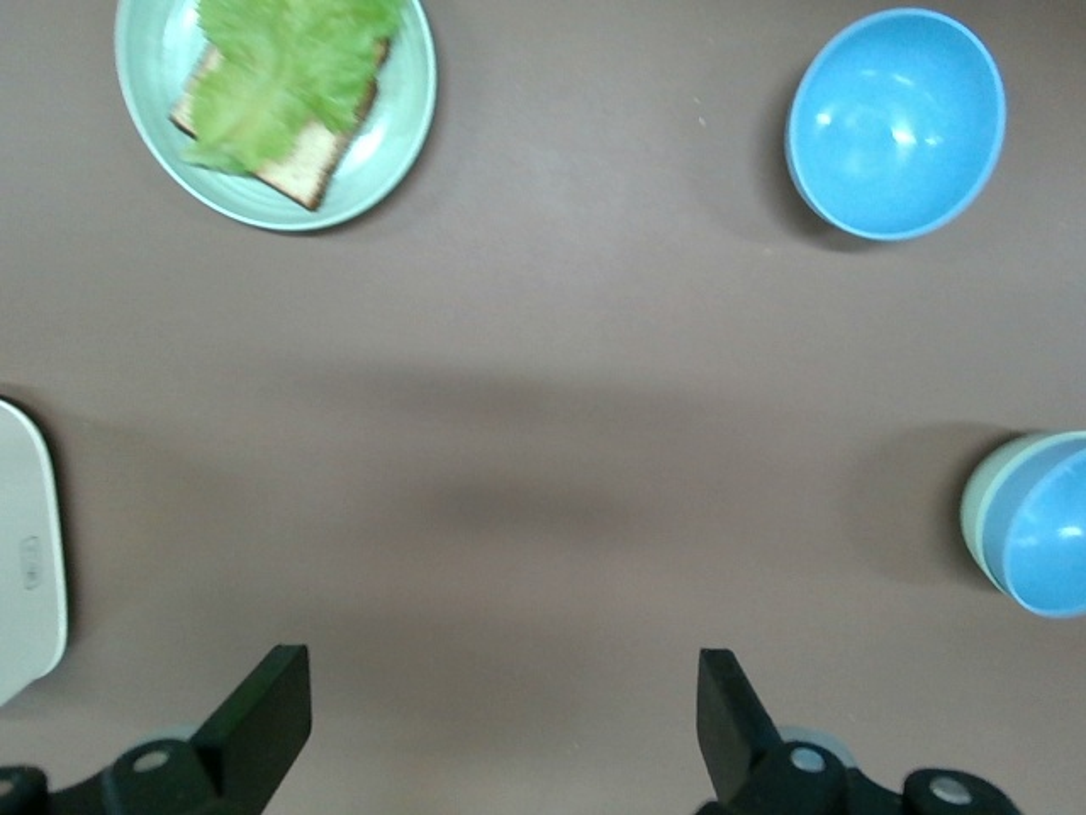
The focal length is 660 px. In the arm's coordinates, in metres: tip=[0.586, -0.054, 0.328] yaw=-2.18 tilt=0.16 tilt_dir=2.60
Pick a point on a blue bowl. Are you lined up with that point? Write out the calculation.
Blue bowl: pixel (1024, 501)
Spot straight below the gripper: (528, 392)
Gap right in the picture ≈ 0.332 m
Gap up in the picture ≈ -0.069 m
Picture right, in the arm's axes = (cos(yaw), sin(yaw)) = (cos(-2.18), sin(-2.18)) = (-0.572, -0.820)
Picture up, in the arm's axes = (-sin(yaw), cos(yaw)) = (0.820, -0.572)
Move = gap right × picture right + gap up × picture up = 0.332 × (-0.572, -0.820) + (-0.069) × (0.820, -0.572) = (-0.246, -0.233) m
Goal = tip + move = (0.586, -0.054) + (-0.246, -0.233) = (0.340, -0.287) m
Length of the move = √((-0.246)² + (-0.233)²) = 0.339 m
Lined up (within 0.02 m)? 0.339 ≥ 0.02, so no
